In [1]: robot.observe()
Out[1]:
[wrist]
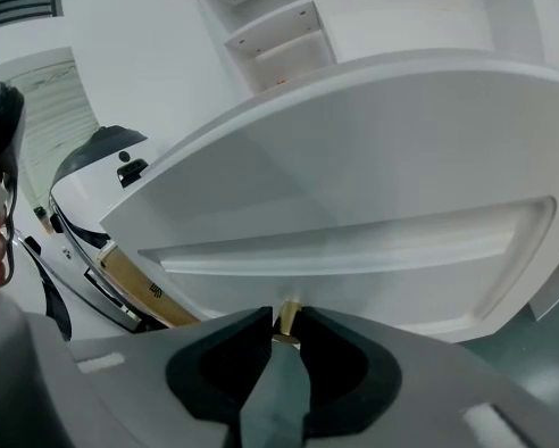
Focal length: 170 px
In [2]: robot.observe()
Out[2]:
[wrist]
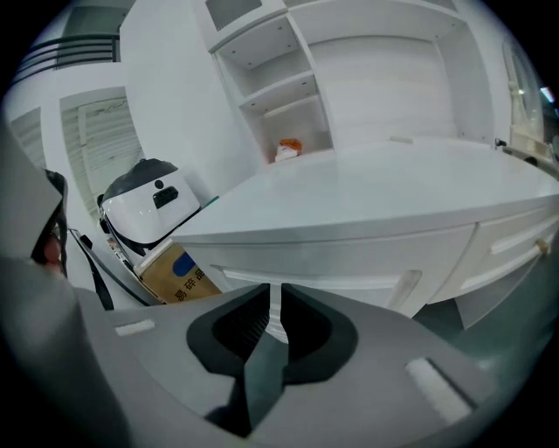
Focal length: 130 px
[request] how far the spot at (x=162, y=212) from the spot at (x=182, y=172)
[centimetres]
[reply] 47.3 cm.
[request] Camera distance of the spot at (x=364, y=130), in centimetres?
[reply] 42.7 cm.
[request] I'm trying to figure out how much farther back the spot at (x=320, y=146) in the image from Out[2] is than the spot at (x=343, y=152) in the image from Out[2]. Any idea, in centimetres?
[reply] 19.6 cm.
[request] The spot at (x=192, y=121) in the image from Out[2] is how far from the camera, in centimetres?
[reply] 61.5 cm.
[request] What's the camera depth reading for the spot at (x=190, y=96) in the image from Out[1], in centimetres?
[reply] 64.2 cm.
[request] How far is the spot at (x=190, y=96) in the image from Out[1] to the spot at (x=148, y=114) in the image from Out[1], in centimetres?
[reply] 34.4 cm.
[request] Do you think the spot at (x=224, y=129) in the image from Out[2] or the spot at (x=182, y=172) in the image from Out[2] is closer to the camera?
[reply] The spot at (x=224, y=129) in the image from Out[2].
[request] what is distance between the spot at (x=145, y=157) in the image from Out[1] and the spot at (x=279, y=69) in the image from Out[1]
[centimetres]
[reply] 68.3 cm.
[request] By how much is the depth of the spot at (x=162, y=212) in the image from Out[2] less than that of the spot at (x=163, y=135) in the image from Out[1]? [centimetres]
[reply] 24.4 cm.
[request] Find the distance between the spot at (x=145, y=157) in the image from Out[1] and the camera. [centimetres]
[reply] 66.5 cm.
